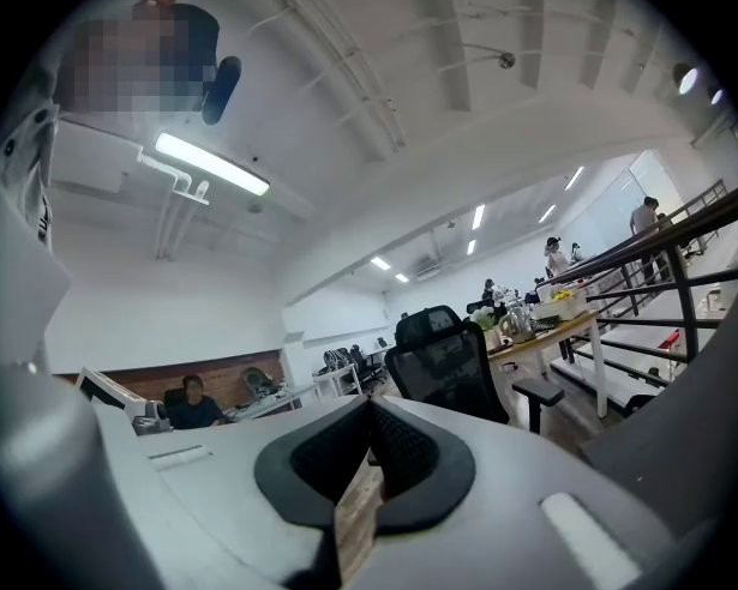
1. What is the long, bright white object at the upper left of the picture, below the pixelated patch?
A ceiling light
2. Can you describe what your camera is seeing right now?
I see a wide, fisheye view of a white-walled office with desks, seating, a dark metal railing and several people, with my gripper in the foreground.
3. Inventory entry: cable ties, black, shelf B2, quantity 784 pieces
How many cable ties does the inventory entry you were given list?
784 pieces
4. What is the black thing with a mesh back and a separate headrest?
It is an office chair.
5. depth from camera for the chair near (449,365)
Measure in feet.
2.7
